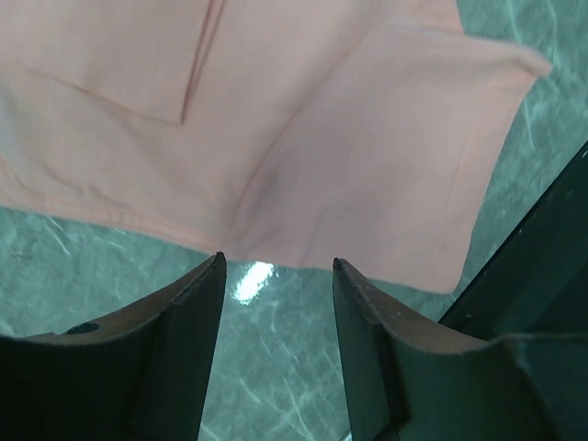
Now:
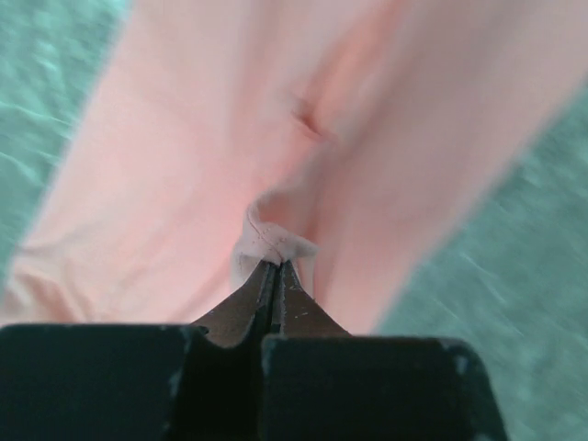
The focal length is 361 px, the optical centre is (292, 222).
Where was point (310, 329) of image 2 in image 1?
on the gripper
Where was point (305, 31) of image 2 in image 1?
out of view
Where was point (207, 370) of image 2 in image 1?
on the gripper
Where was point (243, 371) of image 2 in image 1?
on the gripper
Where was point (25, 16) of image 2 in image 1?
out of view
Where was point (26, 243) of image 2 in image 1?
out of view
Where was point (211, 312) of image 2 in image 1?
on the gripper
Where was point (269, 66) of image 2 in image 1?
out of view
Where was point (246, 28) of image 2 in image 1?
out of view
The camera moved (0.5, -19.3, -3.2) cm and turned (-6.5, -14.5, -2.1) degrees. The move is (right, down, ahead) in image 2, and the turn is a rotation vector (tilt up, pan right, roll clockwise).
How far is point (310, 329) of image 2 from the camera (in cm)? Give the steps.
In image 1: it moves with the camera, so can't triangulate
Depth by eye ≈ 7.7 cm
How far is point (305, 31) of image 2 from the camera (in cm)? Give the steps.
In image 1: out of view, so can't triangulate
Depth by eye ≈ 18.5 cm
